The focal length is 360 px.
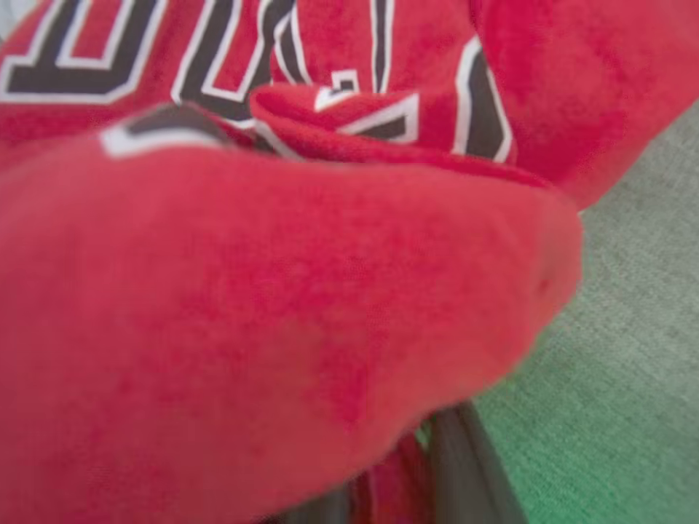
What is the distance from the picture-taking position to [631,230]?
91 millimetres

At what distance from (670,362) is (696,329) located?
11 millimetres

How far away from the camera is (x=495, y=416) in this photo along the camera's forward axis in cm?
8.9

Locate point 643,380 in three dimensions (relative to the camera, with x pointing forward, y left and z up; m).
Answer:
(0.082, -0.076, -0.030)

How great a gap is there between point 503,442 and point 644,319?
50mm

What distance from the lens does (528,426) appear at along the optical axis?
0.284ft

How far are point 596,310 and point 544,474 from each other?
0.149 ft

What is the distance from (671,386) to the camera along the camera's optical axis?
0.261ft

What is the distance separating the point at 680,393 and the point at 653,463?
0.063ft

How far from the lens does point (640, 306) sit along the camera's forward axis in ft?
0.28

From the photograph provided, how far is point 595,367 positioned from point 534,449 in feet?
0.09

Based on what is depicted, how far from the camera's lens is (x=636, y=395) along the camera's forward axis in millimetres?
81

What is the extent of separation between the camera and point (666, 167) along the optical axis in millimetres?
93

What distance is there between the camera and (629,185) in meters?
0.10

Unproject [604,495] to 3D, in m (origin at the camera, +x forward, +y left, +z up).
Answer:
(0.078, -0.064, -0.059)

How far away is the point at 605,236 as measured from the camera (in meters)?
0.09

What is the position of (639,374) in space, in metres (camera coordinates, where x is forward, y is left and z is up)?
(0.082, -0.075, -0.029)
